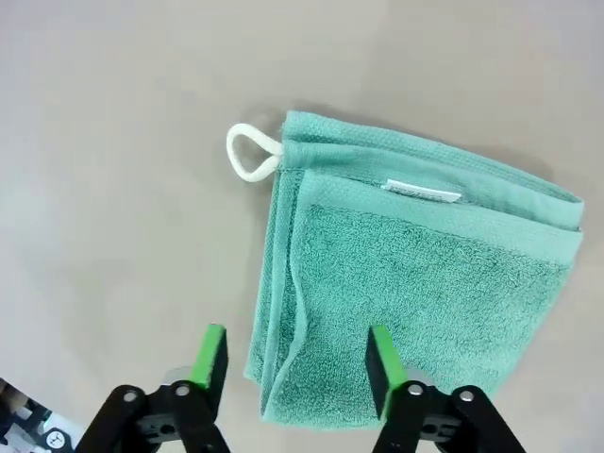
How far away does point x=577, y=293 sit from the point where this was shot? In centimetres, please. Tell me briefly.
=> Somewhere near 18.1cm.
How far away does point x=86, y=401 sit from the point where this was shot? In centimetres, please. Tell me briefly.
=> Somewhere near 30.3cm.
How far away does point x=443, y=253 sit from the point where this was shot? In centimetres, please. Tell me briefly.
=> Somewhere near 16.2cm.
How far away does point x=329, y=194 sit from the point where this was shot? In centimetres, please. Tell me briefly.
=> Somewhere near 15.8cm.
